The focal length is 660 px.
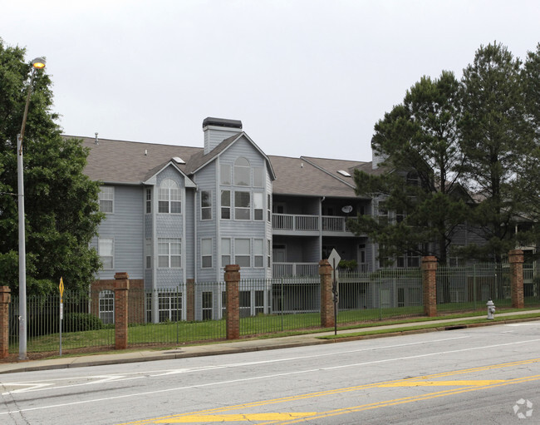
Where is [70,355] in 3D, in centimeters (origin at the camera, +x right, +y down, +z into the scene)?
(-667, 477, 2208)

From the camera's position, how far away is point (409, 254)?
1612 inches

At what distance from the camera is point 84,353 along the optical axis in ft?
73.9

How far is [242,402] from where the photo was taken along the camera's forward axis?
1049 centimetres

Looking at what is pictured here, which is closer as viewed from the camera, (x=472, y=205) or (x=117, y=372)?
(x=117, y=372)

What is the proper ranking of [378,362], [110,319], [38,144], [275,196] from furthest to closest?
[275,196] → [110,319] → [38,144] → [378,362]

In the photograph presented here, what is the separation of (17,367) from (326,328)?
11.8 meters

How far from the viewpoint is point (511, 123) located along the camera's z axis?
1464 inches

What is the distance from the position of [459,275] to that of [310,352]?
14896 mm

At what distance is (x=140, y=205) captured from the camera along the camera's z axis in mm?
38500

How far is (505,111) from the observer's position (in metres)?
37.7

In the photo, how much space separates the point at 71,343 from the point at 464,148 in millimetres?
23204

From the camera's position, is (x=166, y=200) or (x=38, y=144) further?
(x=166, y=200)

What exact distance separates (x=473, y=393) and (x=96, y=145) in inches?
1372

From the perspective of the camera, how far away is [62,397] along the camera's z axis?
12156 mm

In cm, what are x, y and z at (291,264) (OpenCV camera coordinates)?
(134, 331, 4181)

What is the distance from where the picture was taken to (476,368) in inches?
525

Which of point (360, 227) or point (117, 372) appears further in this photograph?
point (360, 227)

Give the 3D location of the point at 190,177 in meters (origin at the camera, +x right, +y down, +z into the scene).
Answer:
(-4.76, -2.09, 39.62)

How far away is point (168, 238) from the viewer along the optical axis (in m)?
38.3

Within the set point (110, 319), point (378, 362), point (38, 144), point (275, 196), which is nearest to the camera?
point (378, 362)

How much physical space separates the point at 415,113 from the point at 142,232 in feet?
56.6

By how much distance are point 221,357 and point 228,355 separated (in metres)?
0.62
